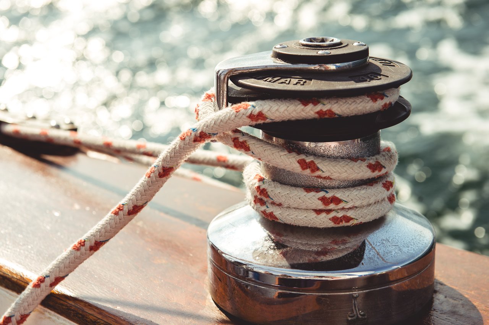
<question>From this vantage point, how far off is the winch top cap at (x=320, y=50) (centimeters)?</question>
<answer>54.2 cm.</answer>
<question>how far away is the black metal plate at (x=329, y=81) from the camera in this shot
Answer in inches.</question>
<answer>20.6 in.</answer>
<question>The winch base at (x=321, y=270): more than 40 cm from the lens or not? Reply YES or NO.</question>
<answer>YES.</answer>
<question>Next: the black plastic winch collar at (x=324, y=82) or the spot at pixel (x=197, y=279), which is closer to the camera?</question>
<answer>The black plastic winch collar at (x=324, y=82).</answer>
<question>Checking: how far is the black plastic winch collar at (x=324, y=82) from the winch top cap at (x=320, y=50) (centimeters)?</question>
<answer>3.0 cm.</answer>
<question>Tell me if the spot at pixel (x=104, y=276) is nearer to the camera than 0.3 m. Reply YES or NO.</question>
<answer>NO.</answer>
